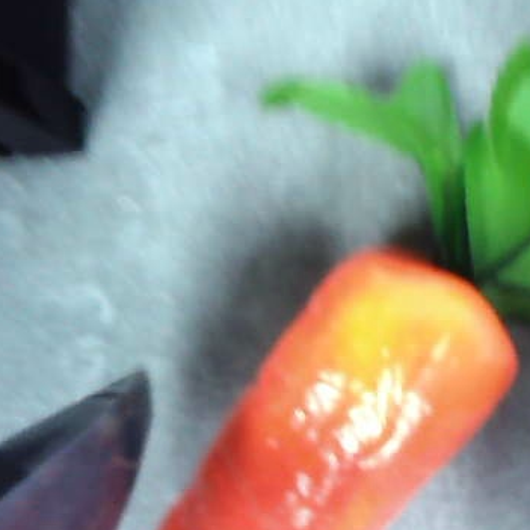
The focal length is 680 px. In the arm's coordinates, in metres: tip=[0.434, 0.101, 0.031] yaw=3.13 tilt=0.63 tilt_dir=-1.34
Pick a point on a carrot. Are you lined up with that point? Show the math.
Carrot: pixel (325, 450)
Where the gripper would land if it went straight down: (364, 388)
Offset right in the image ≈ -0.004 m
Offset up in the image ≈ -0.011 m
Image right, in the arm's axes = (cos(yaw), sin(yaw)) = (cos(3.13), sin(3.13)) = (-1.000, 0.012)
Image up, in the arm's axes = (-sin(yaw), cos(yaw)) = (-0.012, -1.000)
Move = offset right × image right + offset up × image up = -0.004 × (-1.000, 0.012) + (-0.011) × (-0.012, -1.000) = (0.004, 0.011) m
Goal = tip + move = (0.434, 0.101) + (0.004, 0.011) = (0.438, 0.112) m
Distance to move = √(0.004² + 0.011²) = 0.012 m
Lined up (within 0.02 m)? 0.012 < 0.02, so yes
